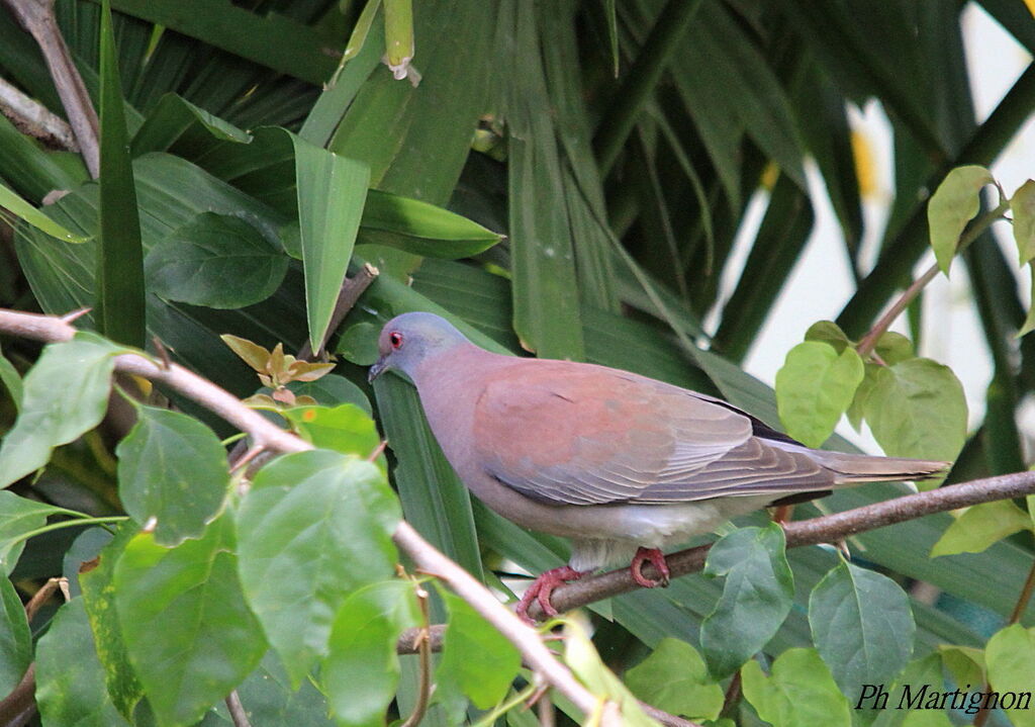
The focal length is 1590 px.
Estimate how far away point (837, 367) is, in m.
0.906
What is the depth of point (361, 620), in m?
0.618
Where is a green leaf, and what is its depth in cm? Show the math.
Pixel: (311, 546)
Edges: (291, 680), (353, 407)
Span in the image = √((353 - 291)² + (680 - 407)²) = 280 px
Physical span ≈ 11.0 cm
Depth = focal length × physical span / span in the image = 1590 × 11.0 / 280 = 62.5 cm
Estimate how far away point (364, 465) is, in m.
0.628
